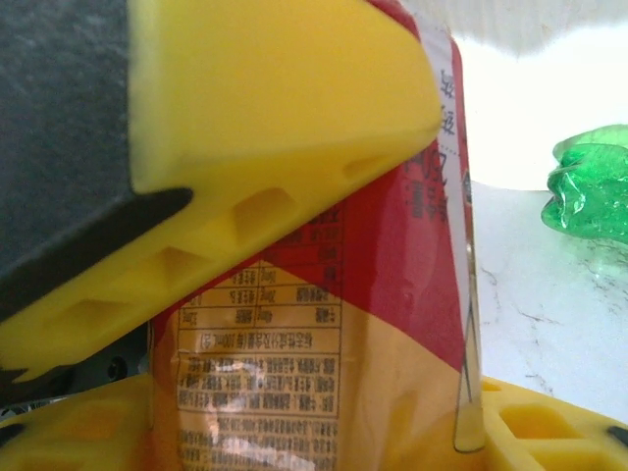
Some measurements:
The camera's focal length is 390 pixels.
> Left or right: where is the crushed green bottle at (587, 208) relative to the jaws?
right
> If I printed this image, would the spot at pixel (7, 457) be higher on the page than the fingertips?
no
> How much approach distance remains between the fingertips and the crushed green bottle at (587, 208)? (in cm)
15.3
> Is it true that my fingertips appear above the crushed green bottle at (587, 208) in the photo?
no
